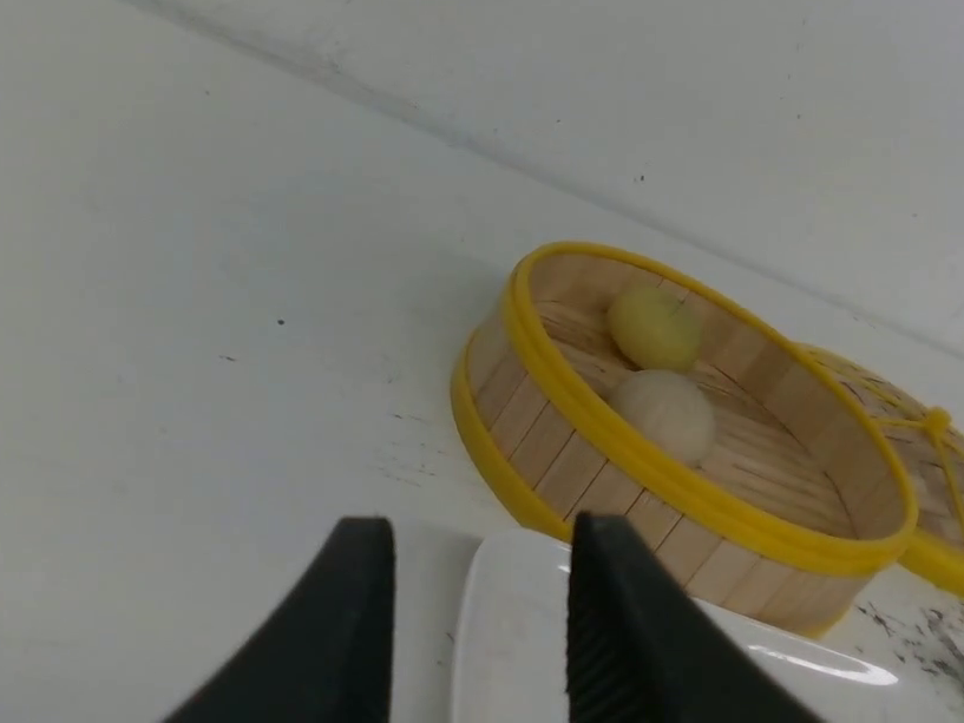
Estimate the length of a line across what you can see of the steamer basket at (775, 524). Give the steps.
True size ≈ 21.9 cm
Edges: (469, 342), (912, 529)
Size in the image = √((912 − 469)² + (529 − 342)²) = 481 px
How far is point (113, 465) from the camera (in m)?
0.378
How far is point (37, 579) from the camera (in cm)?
32.4
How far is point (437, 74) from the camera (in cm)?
80.6
